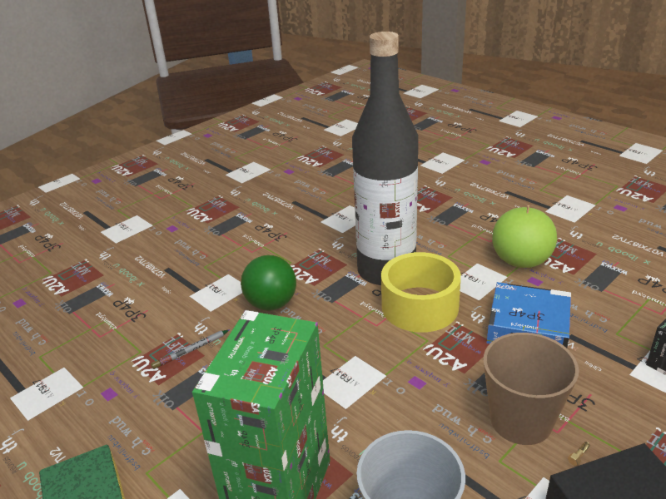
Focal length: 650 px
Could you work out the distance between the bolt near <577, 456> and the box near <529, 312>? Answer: 7.0 inches
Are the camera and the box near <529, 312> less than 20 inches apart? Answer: no
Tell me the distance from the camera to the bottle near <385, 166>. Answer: 28.6 inches
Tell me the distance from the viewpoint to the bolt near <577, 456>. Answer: 23.0 inches
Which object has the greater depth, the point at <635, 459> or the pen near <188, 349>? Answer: the pen near <188, 349>
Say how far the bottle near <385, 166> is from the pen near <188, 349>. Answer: 11.9 inches
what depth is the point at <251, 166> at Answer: 43.9 inches
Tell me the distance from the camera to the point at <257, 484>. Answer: 19.6 inches
